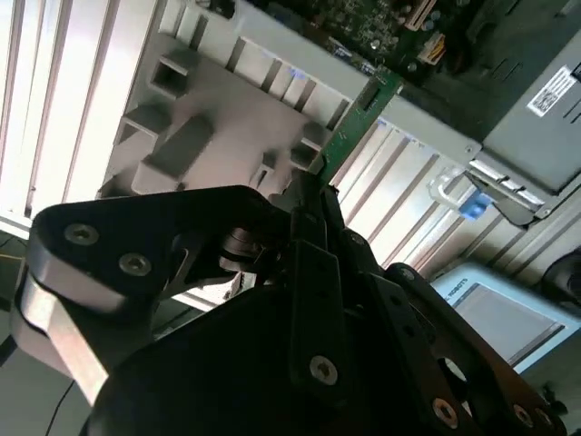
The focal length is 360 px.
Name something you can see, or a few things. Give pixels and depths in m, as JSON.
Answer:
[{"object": "slatted table", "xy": [54, 109], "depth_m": 0.385}]

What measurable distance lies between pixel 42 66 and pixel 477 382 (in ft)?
1.473

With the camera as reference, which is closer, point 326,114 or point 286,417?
point 286,417

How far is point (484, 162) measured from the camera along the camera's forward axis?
0.730 ft

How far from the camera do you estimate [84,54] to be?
13.99 inches

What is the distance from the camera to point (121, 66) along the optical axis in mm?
360

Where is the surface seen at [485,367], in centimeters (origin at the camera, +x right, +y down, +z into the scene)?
(5.1, 4.0, 9.3)

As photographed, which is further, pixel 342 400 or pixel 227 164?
pixel 227 164

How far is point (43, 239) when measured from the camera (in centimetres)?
6.9

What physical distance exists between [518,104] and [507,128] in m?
0.015

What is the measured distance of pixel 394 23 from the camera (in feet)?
1.041

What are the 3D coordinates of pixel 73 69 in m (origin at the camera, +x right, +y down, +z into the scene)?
(-0.221, -0.149, 0.363)

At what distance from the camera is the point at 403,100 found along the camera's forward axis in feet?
0.672

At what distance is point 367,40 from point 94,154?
319 millimetres

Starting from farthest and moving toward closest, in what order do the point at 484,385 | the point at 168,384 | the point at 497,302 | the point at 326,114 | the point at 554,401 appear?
the point at 554,401 > the point at 497,302 > the point at 326,114 > the point at 484,385 > the point at 168,384

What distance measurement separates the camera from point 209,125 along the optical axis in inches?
15.09

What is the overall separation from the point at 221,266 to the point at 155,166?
0.181 m

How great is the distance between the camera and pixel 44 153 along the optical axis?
41.2 centimetres
